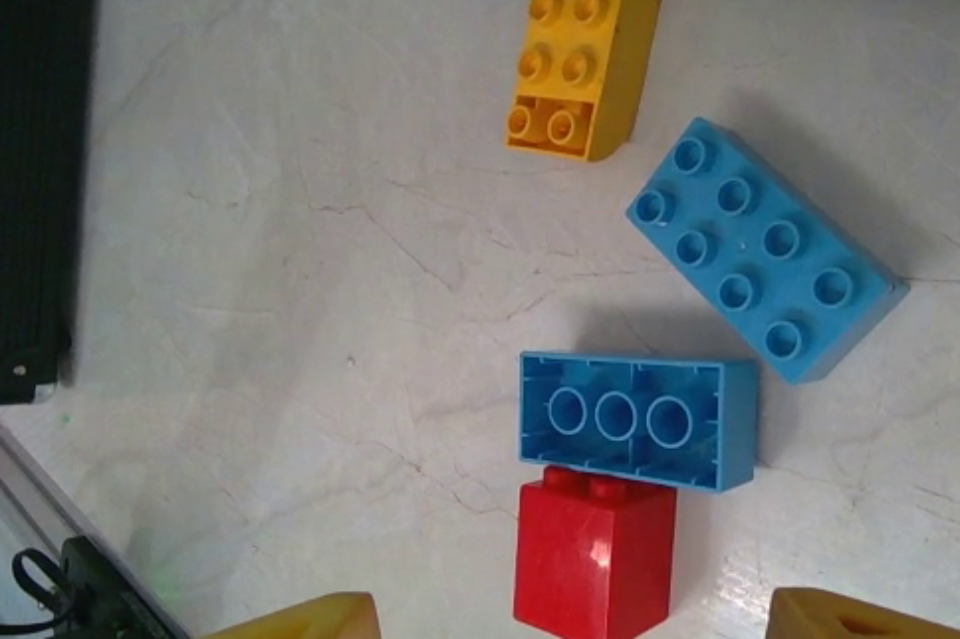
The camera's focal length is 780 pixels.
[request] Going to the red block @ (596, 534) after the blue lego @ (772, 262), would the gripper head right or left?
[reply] left
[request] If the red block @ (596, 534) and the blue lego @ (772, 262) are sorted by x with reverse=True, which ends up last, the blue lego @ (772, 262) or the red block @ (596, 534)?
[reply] the red block
